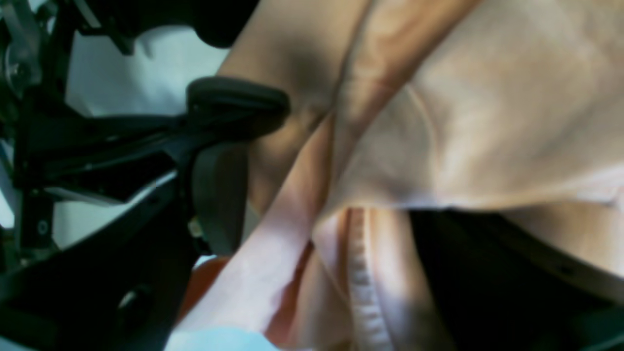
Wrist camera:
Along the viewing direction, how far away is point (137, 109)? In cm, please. 18.8
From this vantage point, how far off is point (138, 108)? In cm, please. 18.8
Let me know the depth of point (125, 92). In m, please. 0.187
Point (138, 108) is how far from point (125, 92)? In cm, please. 1.5
